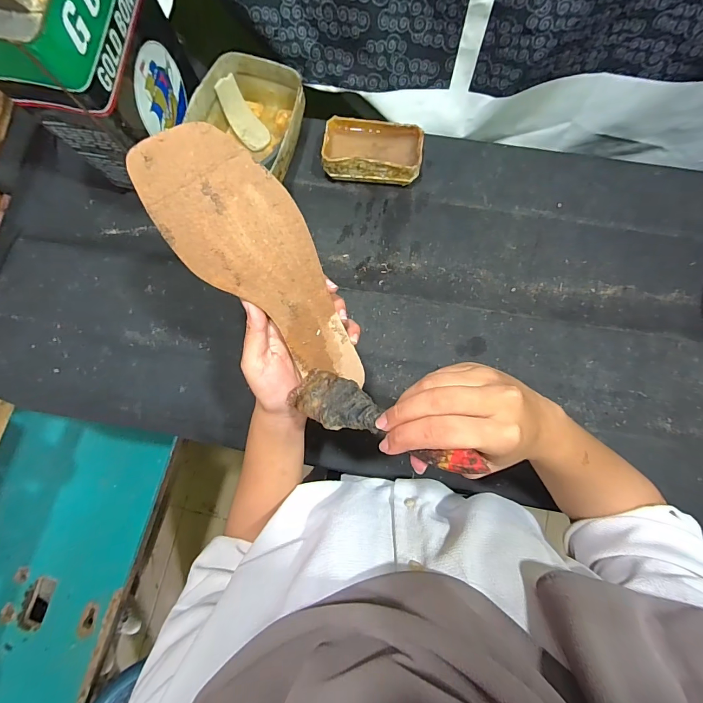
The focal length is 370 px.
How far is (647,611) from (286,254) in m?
0.319

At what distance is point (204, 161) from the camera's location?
0.242 meters

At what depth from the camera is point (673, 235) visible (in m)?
0.498

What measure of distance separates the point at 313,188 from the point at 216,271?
312 mm

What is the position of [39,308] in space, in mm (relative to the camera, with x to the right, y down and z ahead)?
(-411, -57, 492)

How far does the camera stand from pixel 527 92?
1.951 ft

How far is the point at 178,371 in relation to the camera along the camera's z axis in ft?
1.563

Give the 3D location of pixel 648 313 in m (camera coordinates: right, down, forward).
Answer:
(0.395, -0.050, 0.498)

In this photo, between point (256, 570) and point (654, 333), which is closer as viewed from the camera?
point (256, 570)

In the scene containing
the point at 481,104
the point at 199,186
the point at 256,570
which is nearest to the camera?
the point at 199,186

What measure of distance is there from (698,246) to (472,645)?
0.585 meters

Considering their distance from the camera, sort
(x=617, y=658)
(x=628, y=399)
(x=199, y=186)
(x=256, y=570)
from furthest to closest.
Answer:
(x=628, y=399)
(x=256, y=570)
(x=199, y=186)
(x=617, y=658)

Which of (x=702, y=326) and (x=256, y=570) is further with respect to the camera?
(x=702, y=326)

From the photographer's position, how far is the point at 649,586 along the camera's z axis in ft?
0.832

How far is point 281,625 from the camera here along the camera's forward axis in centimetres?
21.0

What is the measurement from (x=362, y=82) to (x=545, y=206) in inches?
12.80

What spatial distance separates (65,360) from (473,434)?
51.5 centimetres

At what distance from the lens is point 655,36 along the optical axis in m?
0.516

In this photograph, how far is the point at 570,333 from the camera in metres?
0.473

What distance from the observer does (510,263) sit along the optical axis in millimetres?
513

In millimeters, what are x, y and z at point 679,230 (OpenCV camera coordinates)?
(436, -161, 497)

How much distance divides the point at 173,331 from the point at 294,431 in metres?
0.259
